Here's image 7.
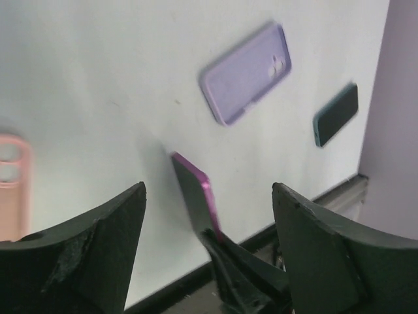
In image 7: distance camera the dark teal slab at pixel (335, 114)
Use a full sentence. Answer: From where the picture was taken, the dark teal slab at pixel (335, 114) is about 0.495 meters away.
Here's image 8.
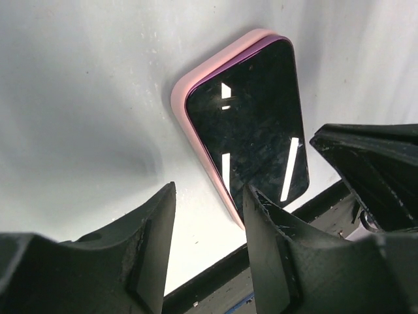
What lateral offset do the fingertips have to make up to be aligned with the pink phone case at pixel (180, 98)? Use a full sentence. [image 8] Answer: The TCP must translate sideways to align with the pink phone case at pixel (180, 98), by 0.014 meters left.
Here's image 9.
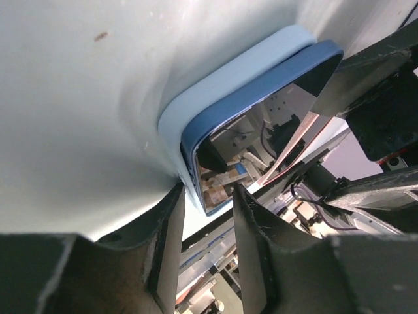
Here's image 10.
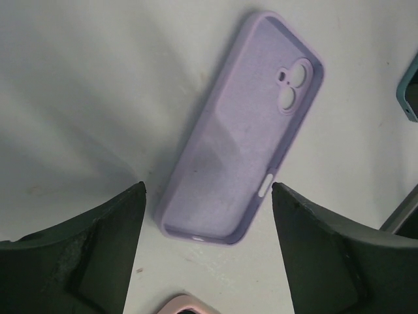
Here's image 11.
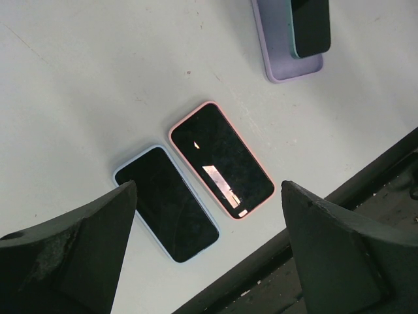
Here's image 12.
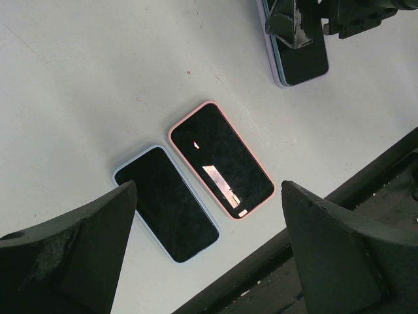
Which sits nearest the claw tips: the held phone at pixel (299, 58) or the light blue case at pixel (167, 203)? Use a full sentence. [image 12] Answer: If you compare the held phone at pixel (299, 58) and the light blue case at pixel (167, 203), the one nearest the gripper jaws is the light blue case.
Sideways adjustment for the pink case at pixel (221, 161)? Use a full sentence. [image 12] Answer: Measured left/right from the fingertips, the pink case at pixel (221, 161) sits 0.015 meters right.
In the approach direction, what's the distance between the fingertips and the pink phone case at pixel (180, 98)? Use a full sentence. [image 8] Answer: Along the gripper's pointing direction, the pink phone case at pixel (180, 98) lies ahead of the fingertips by 0.025 meters.
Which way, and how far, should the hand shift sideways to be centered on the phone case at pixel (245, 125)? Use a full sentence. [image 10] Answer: Laterally, the phone case at pixel (245, 125) lies away from the gripper tips by 0.025 meters right.
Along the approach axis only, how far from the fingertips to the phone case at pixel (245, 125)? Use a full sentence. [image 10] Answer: The forward offset of the phone case at pixel (245, 125) from the gripper's fingertips along the gripper's axis is 0.046 meters.
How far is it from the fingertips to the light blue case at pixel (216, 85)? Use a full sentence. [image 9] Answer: Distance from the claw tips to the light blue case at pixel (216, 85) is estimated at 0.072 meters.
